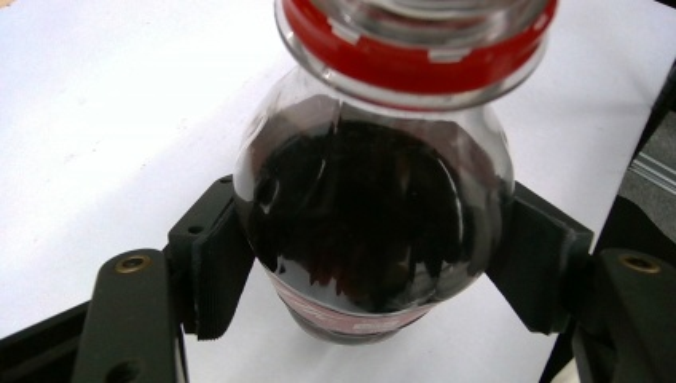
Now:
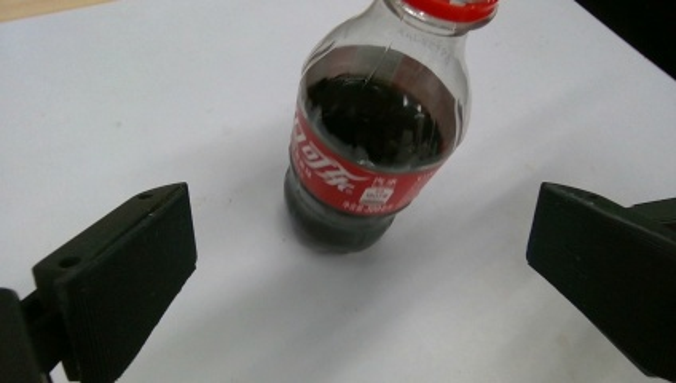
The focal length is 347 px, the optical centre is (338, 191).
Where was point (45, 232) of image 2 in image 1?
out of view
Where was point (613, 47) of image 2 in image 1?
out of view
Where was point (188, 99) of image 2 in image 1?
[43, 87]
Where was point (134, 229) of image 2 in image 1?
on the gripper
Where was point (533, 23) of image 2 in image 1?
out of view
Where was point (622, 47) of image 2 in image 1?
out of view
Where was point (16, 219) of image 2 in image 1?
out of view
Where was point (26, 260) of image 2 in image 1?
out of view
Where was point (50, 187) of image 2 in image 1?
out of view
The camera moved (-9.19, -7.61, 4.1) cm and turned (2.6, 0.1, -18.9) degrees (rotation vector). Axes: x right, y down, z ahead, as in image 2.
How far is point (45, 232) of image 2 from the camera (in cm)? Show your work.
Match in image 1: out of view, so can't triangulate
Depth ≈ 17.4 cm
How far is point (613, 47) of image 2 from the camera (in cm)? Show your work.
Match in image 1: out of view, so can't triangulate
Depth ≈ 36.0 cm
